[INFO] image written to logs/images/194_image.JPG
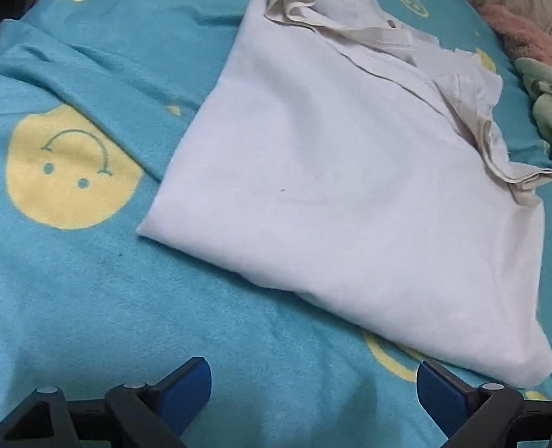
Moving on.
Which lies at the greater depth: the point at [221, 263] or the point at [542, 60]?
Seen from the camera, of the point at [221, 263] and the point at [542, 60] the further one is the point at [542, 60].
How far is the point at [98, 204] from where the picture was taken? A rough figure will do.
The point at [98, 204] sits 173 mm from the camera.
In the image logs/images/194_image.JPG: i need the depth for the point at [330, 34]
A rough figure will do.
The camera is separated from the point at [330, 34] by 269 mm.
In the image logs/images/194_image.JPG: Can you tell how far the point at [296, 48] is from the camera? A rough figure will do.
The distance between the lens and the point at [296, 48] is 249 mm.
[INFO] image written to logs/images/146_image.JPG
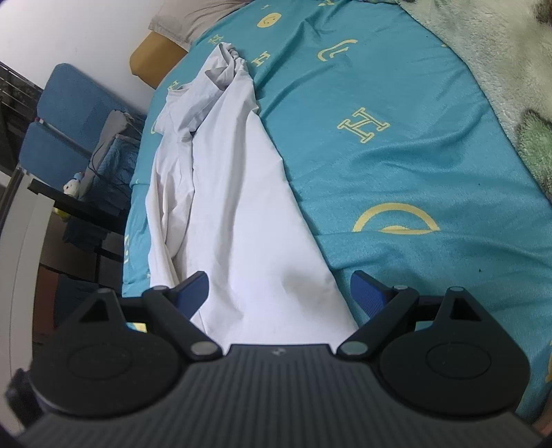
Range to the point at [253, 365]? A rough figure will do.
In this image, the depth of the point at [253, 365] is roughly 51 mm.
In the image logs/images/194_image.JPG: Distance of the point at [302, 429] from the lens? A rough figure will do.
The range from the camera to the point at [302, 429] is 163 mm.
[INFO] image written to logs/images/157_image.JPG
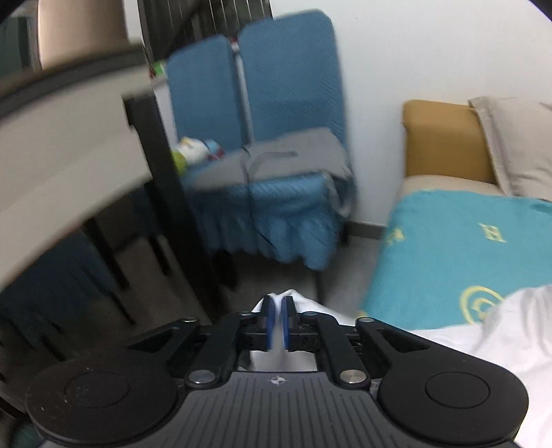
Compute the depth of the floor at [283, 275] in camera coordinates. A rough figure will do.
The distance between the camera and the floor at [283, 275] comes out to 902 mm.
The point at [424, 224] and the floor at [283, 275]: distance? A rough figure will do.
The segment joining the point at [424, 224] and the floor at [283, 275] has a length of 578 mm.
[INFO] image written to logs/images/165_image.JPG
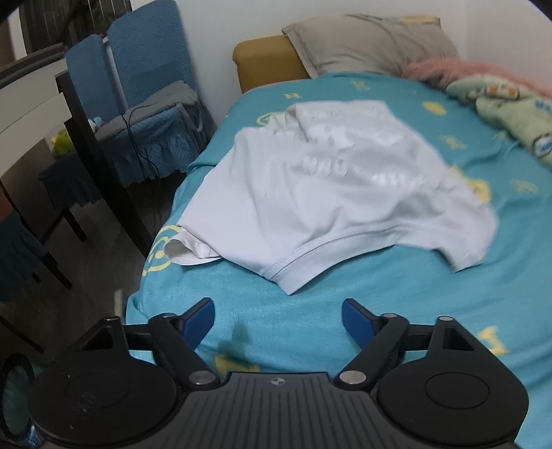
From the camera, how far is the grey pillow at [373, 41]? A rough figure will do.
Measured from the camera, the grey pillow at [373, 41] is 630 mm away.
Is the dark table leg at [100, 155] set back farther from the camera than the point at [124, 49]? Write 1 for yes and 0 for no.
0
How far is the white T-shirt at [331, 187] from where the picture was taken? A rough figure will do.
The camera is separated from the white T-shirt at [331, 187] by 224 mm.
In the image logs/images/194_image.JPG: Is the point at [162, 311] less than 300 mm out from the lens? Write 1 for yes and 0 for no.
1
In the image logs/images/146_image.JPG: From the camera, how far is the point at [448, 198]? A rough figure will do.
The distance from the camera to the point at [448, 198] is 169 mm.
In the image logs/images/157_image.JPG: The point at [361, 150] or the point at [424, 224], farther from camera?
From the camera's viewpoint, the farther of the point at [361, 150] and the point at [424, 224] is the point at [361, 150].
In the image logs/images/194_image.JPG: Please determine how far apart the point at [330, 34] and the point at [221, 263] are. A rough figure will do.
The direct distance between the point at [330, 34] and the point at [221, 263] works out to 195 mm.
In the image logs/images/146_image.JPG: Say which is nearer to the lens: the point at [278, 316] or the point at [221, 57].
When the point at [278, 316] and the point at [221, 57] are compared by distance to the camera, the closer is the point at [278, 316].
